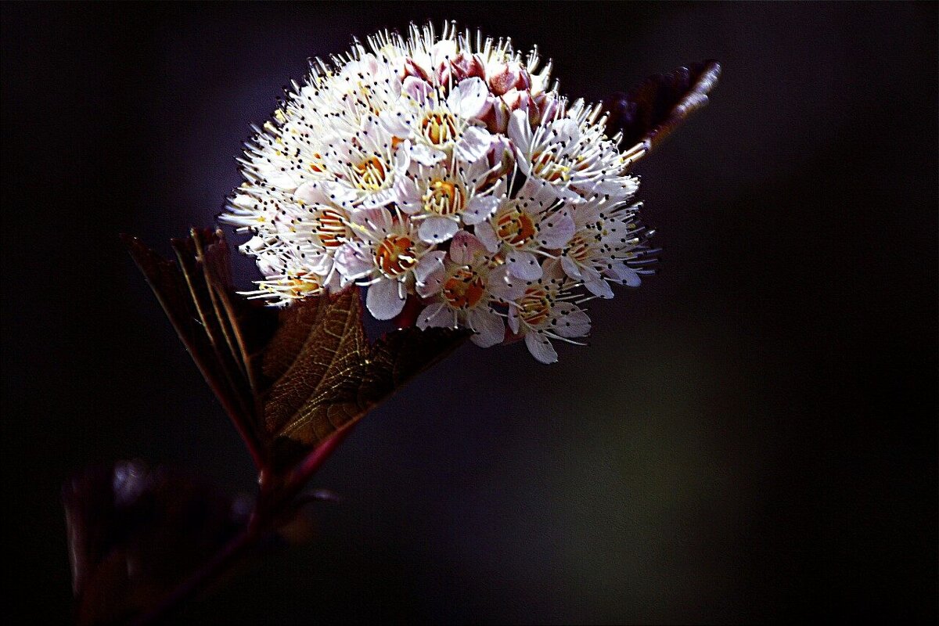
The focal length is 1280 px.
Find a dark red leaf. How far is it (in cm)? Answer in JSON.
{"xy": [660, 104], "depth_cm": 15.4}
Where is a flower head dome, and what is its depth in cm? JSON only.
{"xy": [442, 189], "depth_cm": 12.8}
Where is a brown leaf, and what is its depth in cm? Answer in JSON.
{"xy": [282, 350], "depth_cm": 12.5}
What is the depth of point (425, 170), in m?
0.129
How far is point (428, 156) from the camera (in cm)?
12.7
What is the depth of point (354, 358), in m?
0.124
